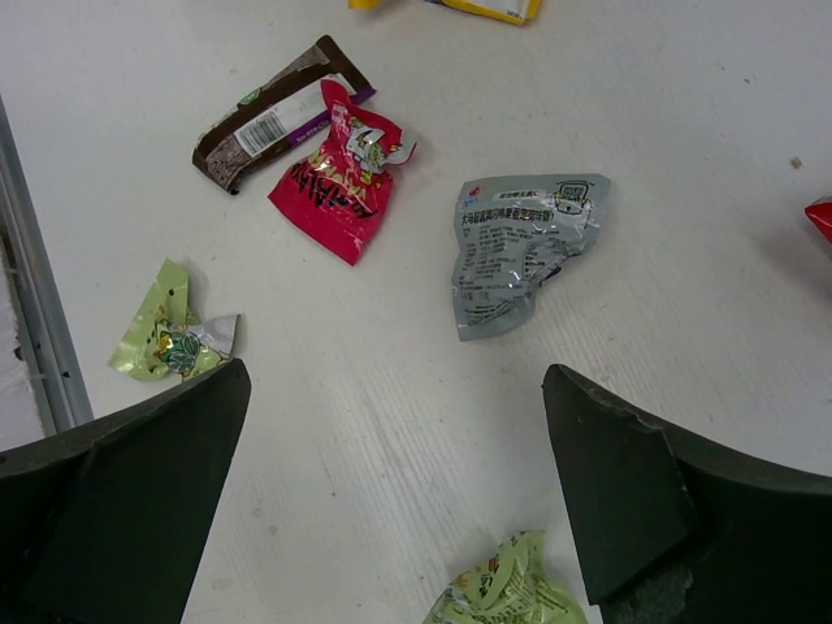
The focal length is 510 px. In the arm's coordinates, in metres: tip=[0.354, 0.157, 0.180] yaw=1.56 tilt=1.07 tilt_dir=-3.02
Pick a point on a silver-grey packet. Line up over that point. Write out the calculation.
Silver-grey packet: at (521, 224)
Spot straight below the gripper: (467, 392)
Offset right in the picture ≈ 0.035 m
Offset up in the picture ≈ 0.093 m
Picture right, in the arm's axes = (cos(yaw), sin(yaw)) = (cos(1.56), sin(1.56)) = (0.011, 1.000)
Picture up, in the arm's axes = (-sin(yaw), cos(yaw)) = (-1.000, 0.011)
Move = offset right * picture right + offset up * picture up = 0.035 * (0.011, 1.000) + 0.093 * (-1.000, 0.011) = (-0.093, 0.036) m
Goal = tip + move = (0.354, 0.157) + (-0.093, 0.036) = (0.261, 0.193) m
Length of the move = sqrt((-0.093)^2 + 0.036^2) = 0.100 m
Lined up before moving (within 0.02 m)? 0.100 >= 0.02, so no
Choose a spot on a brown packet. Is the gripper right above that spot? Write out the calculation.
Brown packet: at (281, 113)
Spot straight below the gripper: (467, 392)
Offset right in the picture ≈ -0.122 m
Offset up in the picture ≈ 0.185 m
Picture right, in the arm's axes = (cos(yaw), sin(yaw)) = (cos(1.56), sin(1.56)) = (0.011, 1.000)
Picture up, in the arm's axes = (-sin(yaw), cos(yaw)) = (-1.000, 0.011)
Move = offset right * picture right + offset up * picture up = -0.122 * (0.011, 1.000) + 0.185 * (-1.000, 0.011) = (-0.186, -0.120) m
Goal = tip + move = (0.354, 0.157) + (-0.186, -0.120) = (0.168, 0.037) m
Length of the move = sqrt((-0.186)^2 + (-0.120)^2) = 0.221 m
Lined up (within 0.02 m)? 0.221 >= 0.02, so no
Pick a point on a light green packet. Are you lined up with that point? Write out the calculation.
Light green packet: at (165, 341)
Spot straight below the gripper: (467, 392)
Offset right in the picture ≈ -0.191 m
Offset up in the picture ≈ 0.031 m
Picture right, in the arm's axes = (cos(yaw), sin(yaw)) = (cos(1.56), sin(1.56)) = (0.011, 1.000)
Picture up, in the arm's axes = (-sin(yaw), cos(yaw)) = (-1.000, 0.011)
Move = offset right * picture right + offset up * picture up = -0.191 * (0.011, 1.000) + 0.031 * (-1.000, 0.011) = (-0.033, -0.191) m
Goal = tip + move = (0.354, 0.157) + (-0.033, -0.191) = (0.321, -0.034) m
Length of the move = sqrt((-0.033)^2 + (-0.191)^2) = 0.194 m
Lined up (within 0.02 m)? 0.194 >= 0.02, so no
